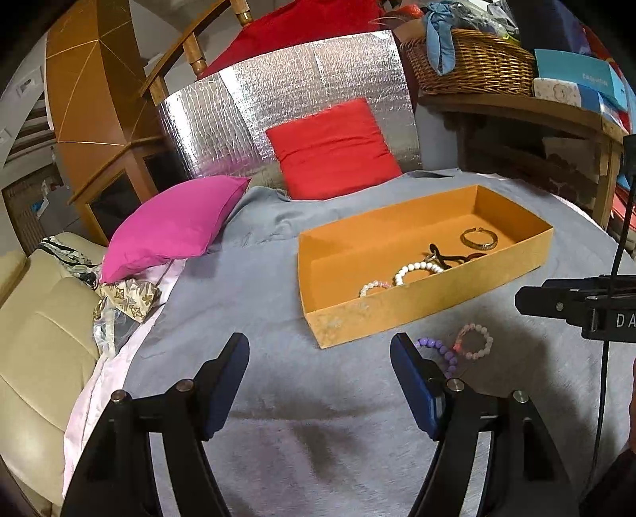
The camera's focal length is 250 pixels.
<question>Which of the two, point (328, 359) or point (322, 452), is further from the camera?</question>
<answer>Point (328, 359).</answer>
<question>Which of the two, point (357, 326) or point (485, 98), is further from the camera?</question>
<answer>Point (485, 98).</answer>
<question>Which of the two, point (378, 326) or point (477, 176), is further from the camera?</question>
<answer>Point (477, 176).</answer>
<question>For this image, determine the depth of point (294, 382). Roughly is fine.</question>
<answer>258 mm.</answer>
